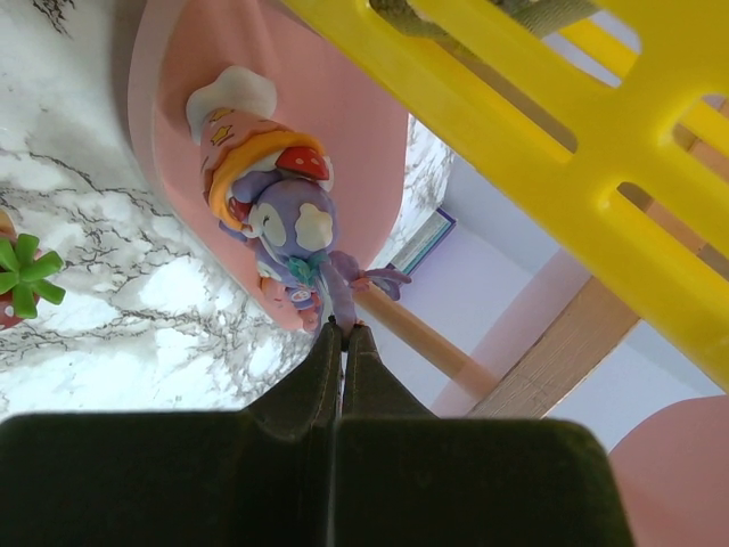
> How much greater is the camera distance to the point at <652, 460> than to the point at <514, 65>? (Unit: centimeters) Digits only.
32.2
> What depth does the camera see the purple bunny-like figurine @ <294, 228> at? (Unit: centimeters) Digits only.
14.2
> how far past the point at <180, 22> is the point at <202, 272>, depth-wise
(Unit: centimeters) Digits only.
16.0
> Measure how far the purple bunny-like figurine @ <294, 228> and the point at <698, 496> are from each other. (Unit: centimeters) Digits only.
35.3
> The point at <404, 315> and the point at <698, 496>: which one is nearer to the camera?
point at <698, 496>
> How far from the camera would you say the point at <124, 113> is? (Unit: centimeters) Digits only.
18.6
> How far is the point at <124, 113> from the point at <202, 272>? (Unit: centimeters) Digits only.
13.9
